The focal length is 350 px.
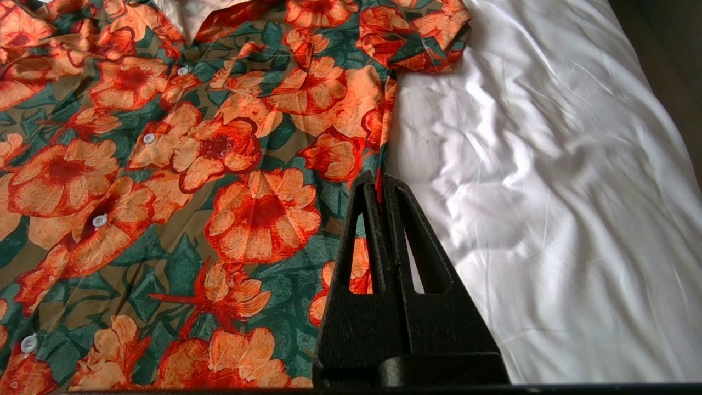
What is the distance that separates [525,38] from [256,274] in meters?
0.420

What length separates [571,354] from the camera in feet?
0.820

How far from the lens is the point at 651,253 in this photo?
0.287 metres

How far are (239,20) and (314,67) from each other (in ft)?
0.511

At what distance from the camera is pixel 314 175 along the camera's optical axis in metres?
0.341

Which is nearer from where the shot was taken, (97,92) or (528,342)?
(528,342)

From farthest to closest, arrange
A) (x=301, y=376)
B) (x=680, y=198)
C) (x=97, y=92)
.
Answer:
(x=97, y=92), (x=680, y=198), (x=301, y=376)

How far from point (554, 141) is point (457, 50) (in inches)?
6.35

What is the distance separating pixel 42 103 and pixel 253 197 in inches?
12.60

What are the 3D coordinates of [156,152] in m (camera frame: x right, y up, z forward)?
(-0.210, 0.045, 0.374)

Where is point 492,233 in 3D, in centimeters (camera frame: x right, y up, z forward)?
(12.0, -3.4, 30.5)

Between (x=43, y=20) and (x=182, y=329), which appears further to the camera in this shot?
(x=43, y=20)

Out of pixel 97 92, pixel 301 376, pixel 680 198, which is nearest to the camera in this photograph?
pixel 301 376

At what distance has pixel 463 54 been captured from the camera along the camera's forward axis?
16.73 inches

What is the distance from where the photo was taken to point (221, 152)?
37.0 centimetres

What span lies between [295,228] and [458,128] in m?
0.196

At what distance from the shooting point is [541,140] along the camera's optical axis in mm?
347

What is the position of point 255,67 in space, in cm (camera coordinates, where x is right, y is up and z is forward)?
(-12.2, 16.0, 44.2)

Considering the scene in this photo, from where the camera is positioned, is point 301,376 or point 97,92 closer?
point 301,376

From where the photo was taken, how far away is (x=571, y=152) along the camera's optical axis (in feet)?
1.116

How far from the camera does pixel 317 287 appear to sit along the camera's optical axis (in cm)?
28.3

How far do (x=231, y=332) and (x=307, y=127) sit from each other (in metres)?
0.216

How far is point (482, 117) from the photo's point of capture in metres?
0.371
